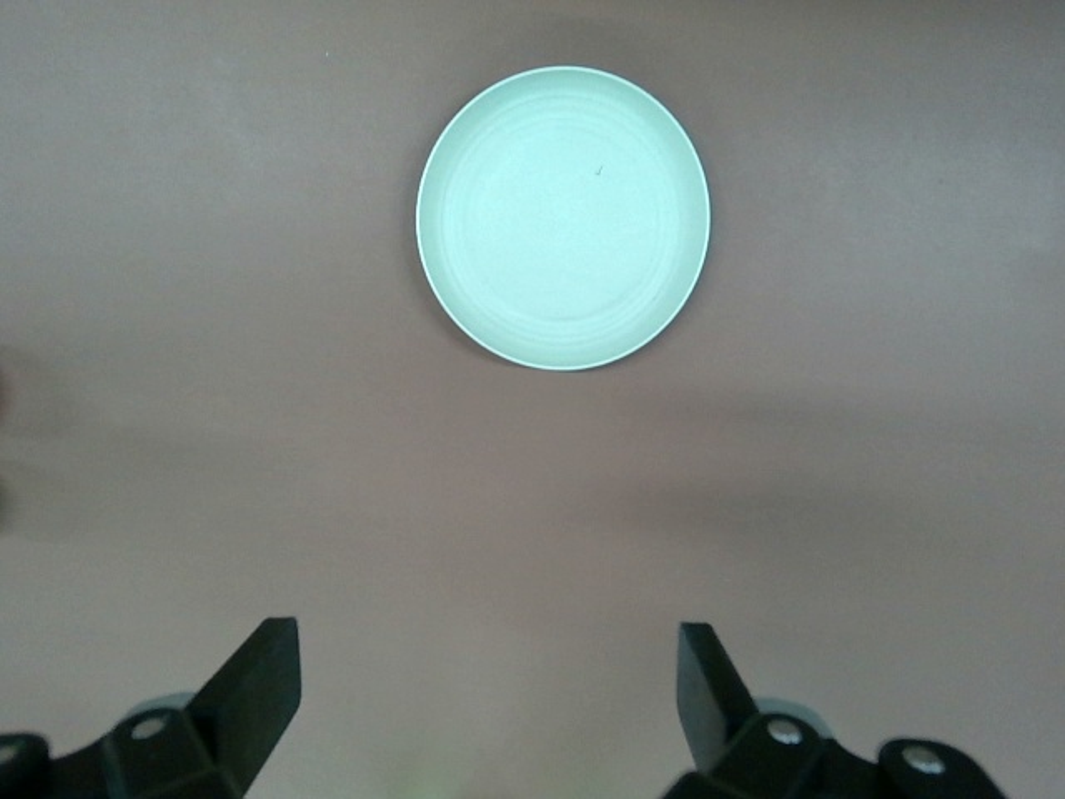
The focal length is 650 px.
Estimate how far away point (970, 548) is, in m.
0.591
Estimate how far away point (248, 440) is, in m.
0.557
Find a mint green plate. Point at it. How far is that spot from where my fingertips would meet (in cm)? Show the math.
Where the fingertips would meet: pixel (494, 636), depth ≈ 16.4 cm
Mint green plate: pixel (563, 198), depth ≈ 50.7 cm
Ahead = object depth - fingertip depth = 50.7 - 16.4 = 34.3 cm
Right of the fingertips ≈ 3.2 cm
Down from the fingertips ≈ -22.0 cm
Straight-line distance = sqrt(ahead^2 + right^2 + down^2) = sqrt(34.3^2 + 3.2^2 + (-22.0)^2) = 40.9 cm
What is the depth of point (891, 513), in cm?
58.2
